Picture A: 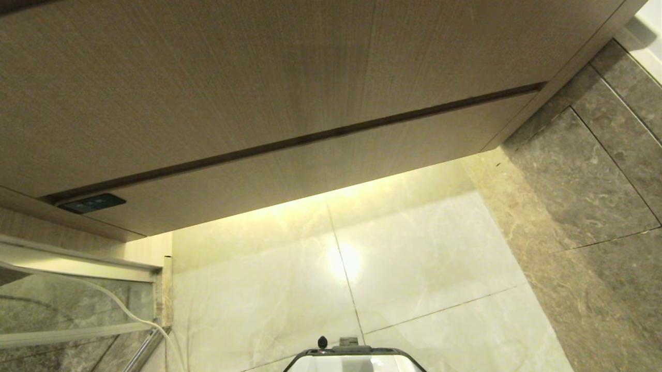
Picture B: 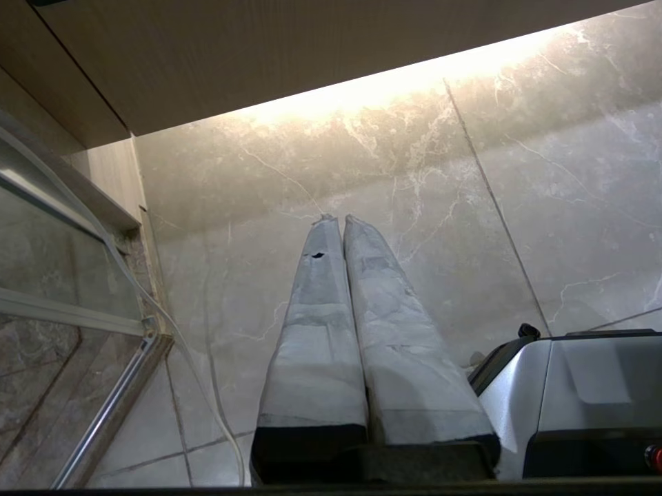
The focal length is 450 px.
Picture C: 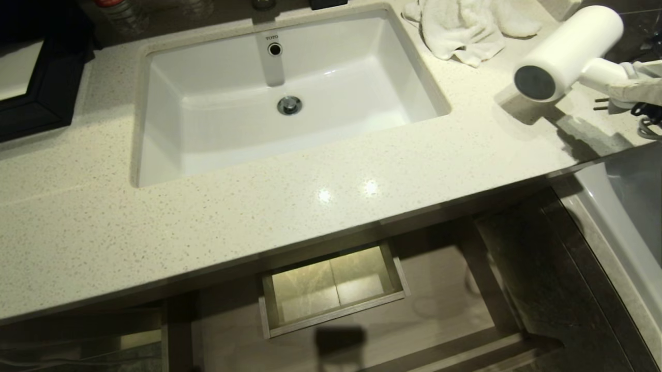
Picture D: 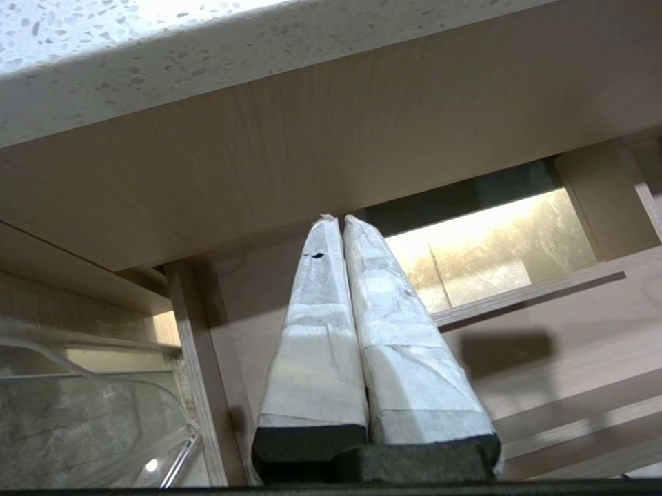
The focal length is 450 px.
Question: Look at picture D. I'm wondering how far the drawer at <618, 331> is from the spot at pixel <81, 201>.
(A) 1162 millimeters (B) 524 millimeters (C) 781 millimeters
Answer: C

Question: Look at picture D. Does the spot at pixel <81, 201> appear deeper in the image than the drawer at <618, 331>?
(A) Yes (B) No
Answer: B

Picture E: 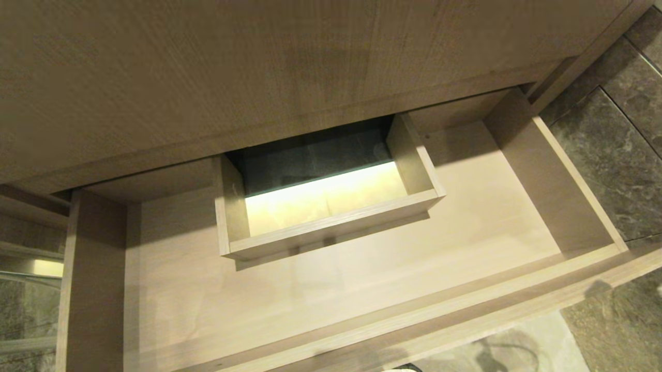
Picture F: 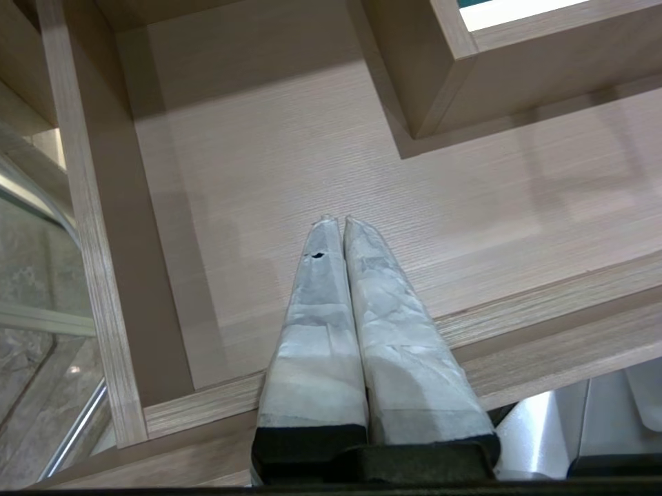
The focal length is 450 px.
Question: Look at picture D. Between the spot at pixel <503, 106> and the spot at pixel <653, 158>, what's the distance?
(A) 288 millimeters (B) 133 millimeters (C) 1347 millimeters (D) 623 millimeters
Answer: D

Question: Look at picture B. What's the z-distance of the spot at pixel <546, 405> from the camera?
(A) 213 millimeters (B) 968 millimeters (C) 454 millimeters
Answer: C

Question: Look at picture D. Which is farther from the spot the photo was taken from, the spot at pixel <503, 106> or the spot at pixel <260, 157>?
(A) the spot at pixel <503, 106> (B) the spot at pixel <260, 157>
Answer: A

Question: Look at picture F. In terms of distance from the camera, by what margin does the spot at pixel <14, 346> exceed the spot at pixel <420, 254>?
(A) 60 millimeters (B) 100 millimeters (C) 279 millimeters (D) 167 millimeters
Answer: D

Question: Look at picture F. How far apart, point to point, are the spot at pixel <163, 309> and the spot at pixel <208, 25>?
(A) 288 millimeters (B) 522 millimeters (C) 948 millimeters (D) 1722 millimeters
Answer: A

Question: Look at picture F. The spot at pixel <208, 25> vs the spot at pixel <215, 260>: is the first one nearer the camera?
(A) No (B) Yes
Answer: A

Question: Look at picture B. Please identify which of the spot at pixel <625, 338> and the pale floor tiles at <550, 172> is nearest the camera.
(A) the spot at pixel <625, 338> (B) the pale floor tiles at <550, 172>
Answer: A

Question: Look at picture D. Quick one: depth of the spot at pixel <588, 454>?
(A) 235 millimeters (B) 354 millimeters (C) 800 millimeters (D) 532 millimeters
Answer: D

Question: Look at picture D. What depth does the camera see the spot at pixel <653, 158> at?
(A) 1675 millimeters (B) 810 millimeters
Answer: B

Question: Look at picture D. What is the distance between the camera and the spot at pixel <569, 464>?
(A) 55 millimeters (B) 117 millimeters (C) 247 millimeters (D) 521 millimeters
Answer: D

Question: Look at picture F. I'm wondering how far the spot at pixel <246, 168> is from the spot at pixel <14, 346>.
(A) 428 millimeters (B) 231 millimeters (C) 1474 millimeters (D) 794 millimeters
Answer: A

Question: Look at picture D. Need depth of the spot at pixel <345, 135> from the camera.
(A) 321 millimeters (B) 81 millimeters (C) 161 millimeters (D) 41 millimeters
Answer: A

